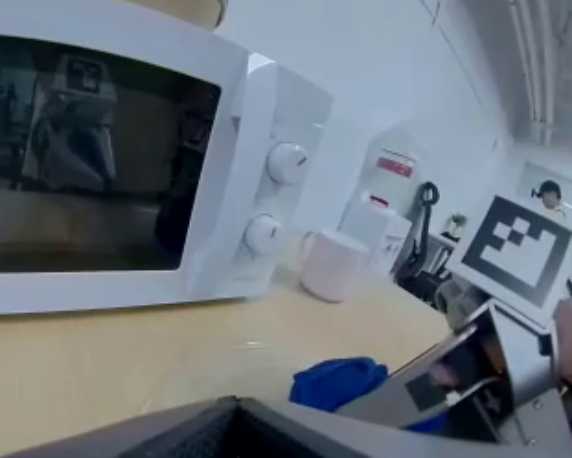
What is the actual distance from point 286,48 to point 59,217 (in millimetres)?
1156

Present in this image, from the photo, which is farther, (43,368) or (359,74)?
(359,74)

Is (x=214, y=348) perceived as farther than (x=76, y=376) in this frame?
Yes

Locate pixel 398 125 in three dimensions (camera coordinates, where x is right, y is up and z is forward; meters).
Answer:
(0.671, 0.611, 1.612)

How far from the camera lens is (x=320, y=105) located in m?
0.275

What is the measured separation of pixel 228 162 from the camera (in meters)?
0.222

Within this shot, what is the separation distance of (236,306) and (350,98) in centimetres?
135.7

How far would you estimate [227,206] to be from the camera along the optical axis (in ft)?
0.753

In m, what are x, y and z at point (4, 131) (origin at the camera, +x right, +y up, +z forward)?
(-0.175, 0.069, 0.120)

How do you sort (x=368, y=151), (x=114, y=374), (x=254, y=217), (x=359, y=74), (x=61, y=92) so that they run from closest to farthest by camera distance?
(x=61, y=92) < (x=114, y=374) < (x=254, y=217) < (x=359, y=74) < (x=368, y=151)

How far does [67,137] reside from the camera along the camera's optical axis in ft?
0.493

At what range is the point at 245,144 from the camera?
0.221m

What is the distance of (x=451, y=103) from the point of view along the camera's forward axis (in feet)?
6.945

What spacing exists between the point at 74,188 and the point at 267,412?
0.632 feet

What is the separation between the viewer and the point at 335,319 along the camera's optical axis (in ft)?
1.252

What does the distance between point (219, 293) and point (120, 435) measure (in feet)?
0.774

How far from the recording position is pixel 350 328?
370 mm

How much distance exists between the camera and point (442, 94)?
6.463 ft

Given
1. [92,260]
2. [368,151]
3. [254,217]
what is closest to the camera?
[92,260]

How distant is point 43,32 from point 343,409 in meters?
0.308

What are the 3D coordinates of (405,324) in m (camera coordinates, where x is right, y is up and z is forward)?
(0.207, -0.157, 0.449)

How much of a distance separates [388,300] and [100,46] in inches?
22.02
